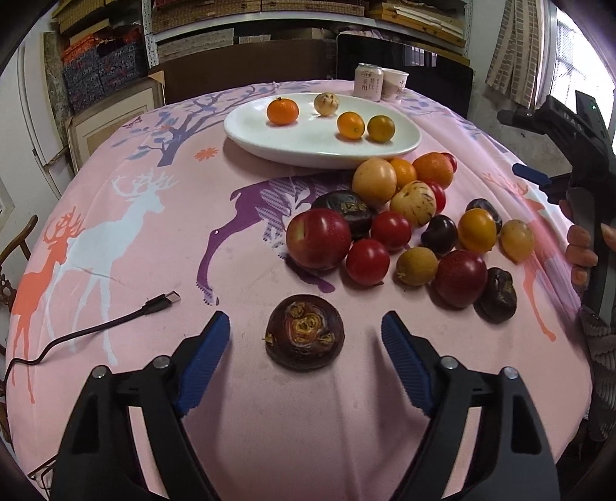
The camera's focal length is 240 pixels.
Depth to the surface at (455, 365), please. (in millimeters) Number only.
64
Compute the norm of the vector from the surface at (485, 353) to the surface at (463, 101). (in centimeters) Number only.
172.1
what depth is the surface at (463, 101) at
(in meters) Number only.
1.065
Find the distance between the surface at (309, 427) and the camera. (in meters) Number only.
0.097
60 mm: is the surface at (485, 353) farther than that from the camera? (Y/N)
Y
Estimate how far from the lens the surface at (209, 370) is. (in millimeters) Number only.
86
